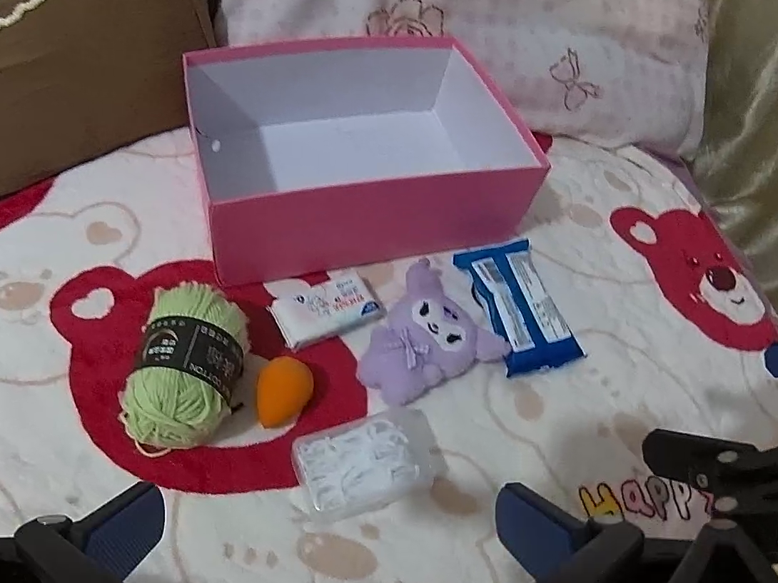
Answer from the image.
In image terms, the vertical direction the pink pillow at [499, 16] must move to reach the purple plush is down.
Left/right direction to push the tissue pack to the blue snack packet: right.
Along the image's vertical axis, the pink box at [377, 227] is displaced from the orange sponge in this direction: up.
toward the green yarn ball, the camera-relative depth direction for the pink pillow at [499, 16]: closer
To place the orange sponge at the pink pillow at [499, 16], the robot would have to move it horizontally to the right in the image.
